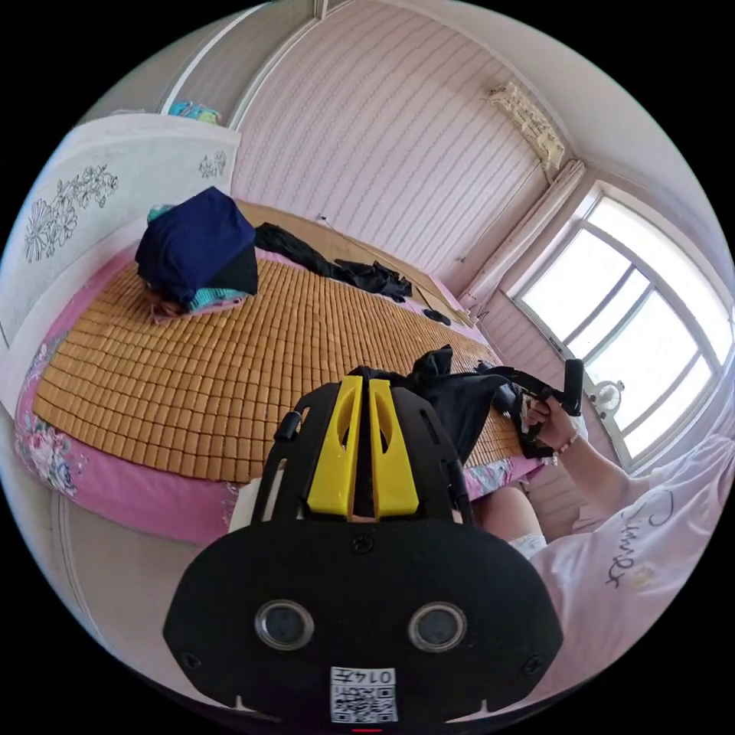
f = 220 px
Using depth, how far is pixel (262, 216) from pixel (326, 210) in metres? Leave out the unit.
0.603
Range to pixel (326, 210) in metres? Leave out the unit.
1.507
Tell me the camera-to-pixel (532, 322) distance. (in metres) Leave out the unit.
1.787
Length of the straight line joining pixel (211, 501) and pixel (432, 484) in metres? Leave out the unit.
0.392
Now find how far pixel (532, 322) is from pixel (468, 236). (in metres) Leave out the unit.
1.141
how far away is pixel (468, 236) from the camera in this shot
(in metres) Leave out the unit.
1.919
